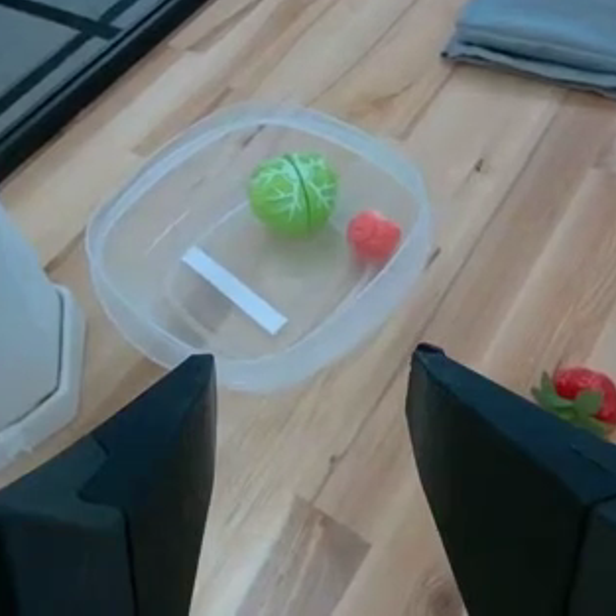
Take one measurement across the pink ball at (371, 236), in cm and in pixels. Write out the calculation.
Actual size ≈ 2.6 cm
Endpoints: (358, 256), (384, 217)
Size in pixels = √((384 - 358)² + (256 - 217)²) = 47 px
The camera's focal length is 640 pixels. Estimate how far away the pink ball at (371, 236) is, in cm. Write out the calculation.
Distance = focal length · actual size / size in pixels = 640 · 2.6 / 47 = 35.4 cm
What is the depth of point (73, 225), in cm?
43.8
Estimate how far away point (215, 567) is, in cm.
28.8
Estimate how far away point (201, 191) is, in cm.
42.1
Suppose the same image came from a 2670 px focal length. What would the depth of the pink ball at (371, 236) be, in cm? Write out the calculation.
Distance = focal length · actual size / size in pixels = 2670 · 2.6 / 47 = 147.7 cm
